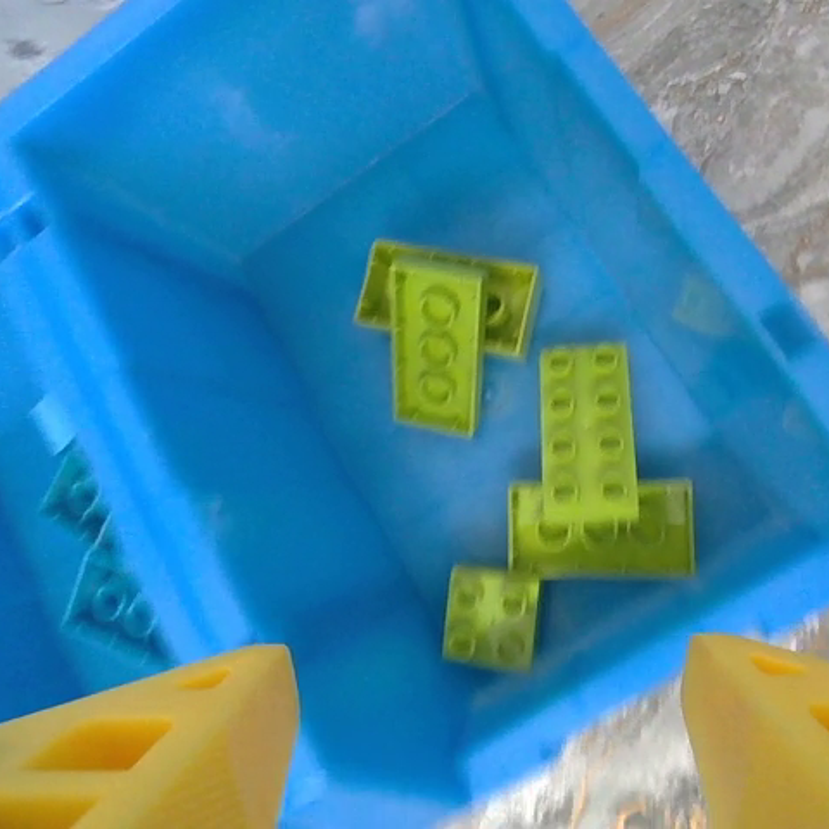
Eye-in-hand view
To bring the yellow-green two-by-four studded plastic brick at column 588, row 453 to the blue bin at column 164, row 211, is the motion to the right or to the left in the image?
left
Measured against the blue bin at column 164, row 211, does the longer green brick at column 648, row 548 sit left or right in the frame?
right
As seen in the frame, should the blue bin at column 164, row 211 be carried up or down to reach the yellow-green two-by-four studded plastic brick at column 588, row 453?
down
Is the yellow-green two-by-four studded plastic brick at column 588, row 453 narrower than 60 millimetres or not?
yes
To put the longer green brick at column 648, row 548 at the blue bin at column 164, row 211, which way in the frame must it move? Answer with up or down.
up
